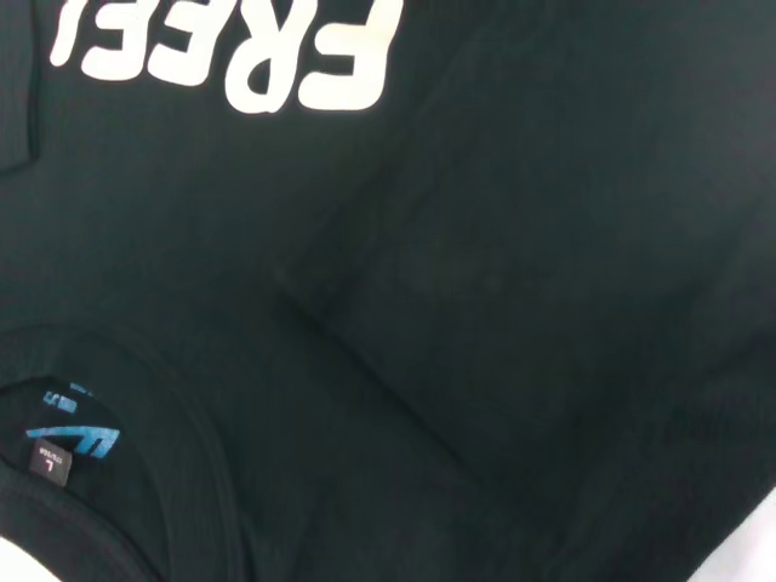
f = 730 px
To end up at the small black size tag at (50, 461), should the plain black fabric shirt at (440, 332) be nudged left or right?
left

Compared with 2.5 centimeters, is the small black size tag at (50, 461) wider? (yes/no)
no

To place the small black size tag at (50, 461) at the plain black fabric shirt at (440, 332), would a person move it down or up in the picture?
up

